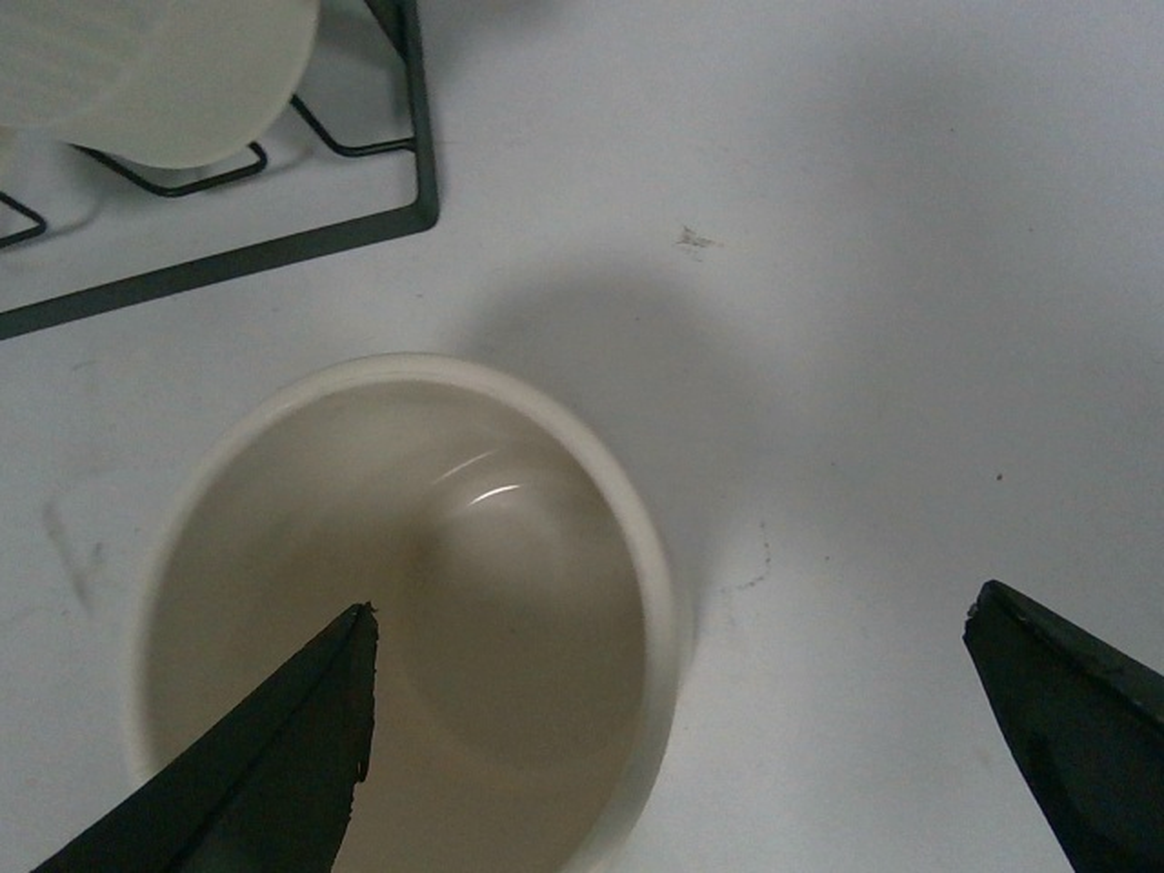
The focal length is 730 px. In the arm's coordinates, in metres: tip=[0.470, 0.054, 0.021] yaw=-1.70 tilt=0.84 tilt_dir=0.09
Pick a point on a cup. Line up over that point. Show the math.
Cup: at (422, 486)
Where the gripper would land: (649, 612)
Offset right in the picture: about -0.073 m
Offset up in the picture: about 0.038 m
Picture right, in the arm's axes = (cos(yaw), sin(yaw)) = (cos(-1.70), sin(-1.70)) = (-0.129, -0.992)
Picture up, in the arm's axes = (-sin(yaw), cos(yaw)) = (0.992, -0.129)
Move = offset right * picture right + offset up * picture up = -0.073 * (-0.129, -0.992) + 0.038 * (0.992, -0.129) = (0.047, 0.068) m
Goal = tip + move = (0.470, 0.054) + (0.047, 0.068) = (0.517, 0.122) m
Distance to move = sqrt(0.047^2 + 0.068^2) = 0.083 m
Lined up before moving (within 0.02 m)? 0.083 >= 0.02, so no
